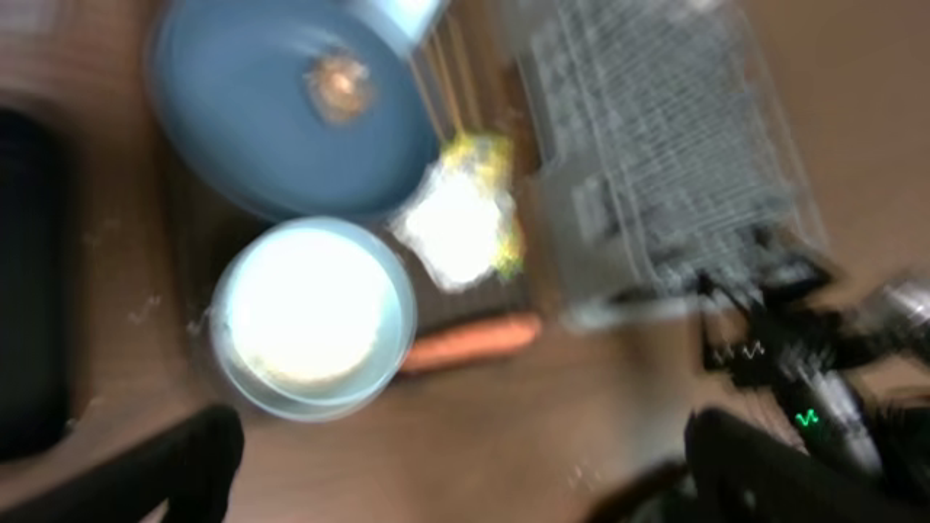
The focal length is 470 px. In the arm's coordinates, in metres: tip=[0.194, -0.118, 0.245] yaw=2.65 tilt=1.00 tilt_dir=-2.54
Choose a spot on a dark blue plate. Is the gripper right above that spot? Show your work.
Dark blue plate: pixel (292, 164)
Spot straight below the gripper: (225, 443)
Error right in the image ≈ 0.010 m
Error up in the image ≈ 0.200 m
Image right, in the arm's axes = (cos(yaw), sin(yaw)) = (cos(2.65), sin(2.65)) = (-0.882, 0.472)
Image up, in the arm's axes = (-sin(yaw), cos(yaw)) = (-0.472, -0.882)
Move = error right × image right + error up × image up = 0.010 × (-0.882, 0.472) + 0.200 × (-0.472, -0.882) = (-0.103, -0.172) m
Target = tip + move = (0.194, -0.118) + (-0.103, -0.172) = (0.091, -0.290) m
Length of the move = √((-0.103)² + (-0.172)²) = 0.200 m
Lined up (within 0.02 m)? 0.200 ≥ 0.02, so no
